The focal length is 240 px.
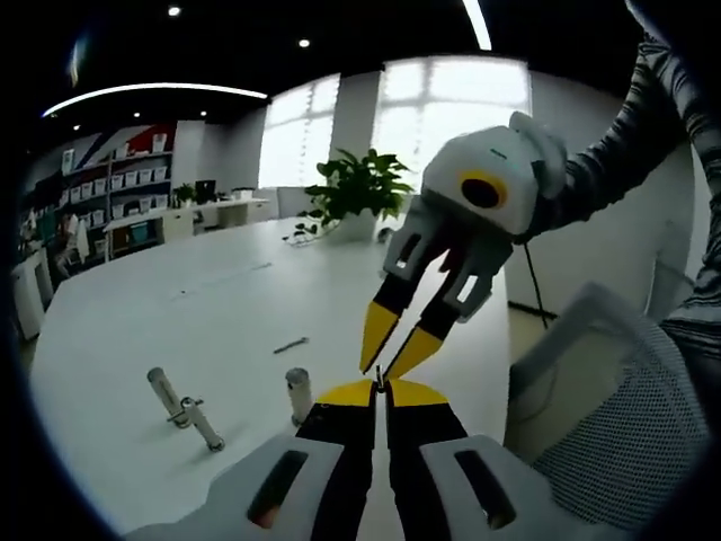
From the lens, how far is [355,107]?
2.538m

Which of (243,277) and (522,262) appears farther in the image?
(522,262)

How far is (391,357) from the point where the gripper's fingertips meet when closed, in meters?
0.192

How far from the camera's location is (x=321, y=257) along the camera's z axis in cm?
67.7

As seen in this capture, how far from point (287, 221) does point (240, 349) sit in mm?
1113

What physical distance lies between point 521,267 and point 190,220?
11.955ft

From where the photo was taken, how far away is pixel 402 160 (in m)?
2.535

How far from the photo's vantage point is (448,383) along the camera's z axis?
10.11 inches

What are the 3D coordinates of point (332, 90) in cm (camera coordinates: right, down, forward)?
(-64.8, -280.4, 277.2)

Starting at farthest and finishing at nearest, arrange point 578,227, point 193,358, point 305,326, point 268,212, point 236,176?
point 236,176, point 268,212, point 578,227, point 305,326, point 193,358

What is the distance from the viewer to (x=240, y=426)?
0.167m

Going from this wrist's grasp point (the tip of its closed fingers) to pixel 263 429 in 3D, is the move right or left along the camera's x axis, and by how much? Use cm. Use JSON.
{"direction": "left", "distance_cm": 11.0}

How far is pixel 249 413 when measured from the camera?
186 mm

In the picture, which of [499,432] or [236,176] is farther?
[236,176]

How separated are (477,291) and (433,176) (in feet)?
0.263

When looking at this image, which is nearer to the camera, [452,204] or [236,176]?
[452,204]

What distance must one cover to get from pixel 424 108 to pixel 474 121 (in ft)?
2.020

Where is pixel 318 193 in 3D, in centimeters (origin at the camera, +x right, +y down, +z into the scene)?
(-20.3, -29.3, 79.3)

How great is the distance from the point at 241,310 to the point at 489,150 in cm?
41.0

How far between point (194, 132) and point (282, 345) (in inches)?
234.95

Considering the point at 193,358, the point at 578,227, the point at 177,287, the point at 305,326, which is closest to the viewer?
the point at 193,358

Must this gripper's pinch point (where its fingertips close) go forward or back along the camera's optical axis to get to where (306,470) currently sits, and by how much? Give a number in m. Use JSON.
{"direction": "back", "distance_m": 0.070}

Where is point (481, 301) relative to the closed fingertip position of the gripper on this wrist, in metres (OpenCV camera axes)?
(0.068, -0.041, 0.035)

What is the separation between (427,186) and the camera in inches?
5.72

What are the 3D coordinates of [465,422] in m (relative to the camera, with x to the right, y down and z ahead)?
(0.093, 0.151, 0.201)

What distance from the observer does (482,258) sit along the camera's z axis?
0.153 m

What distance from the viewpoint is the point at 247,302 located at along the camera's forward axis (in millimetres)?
390
